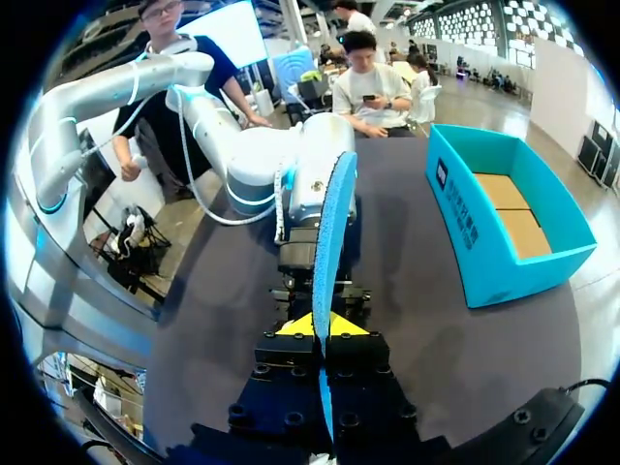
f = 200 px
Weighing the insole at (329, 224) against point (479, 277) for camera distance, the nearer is the insole at (329, 224).
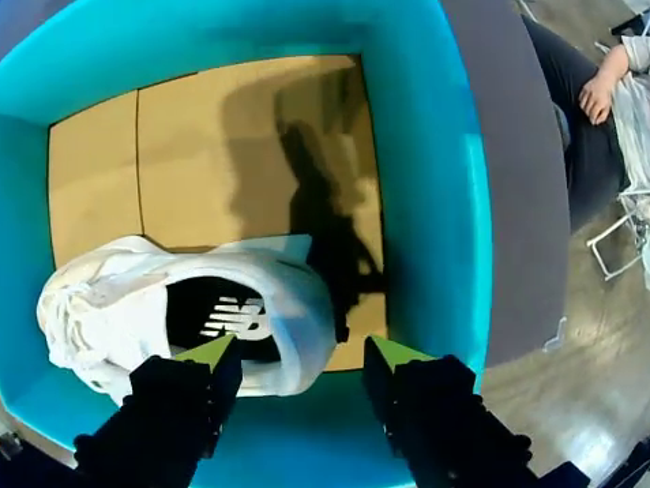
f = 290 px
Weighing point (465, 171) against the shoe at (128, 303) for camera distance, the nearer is point (465, 171).
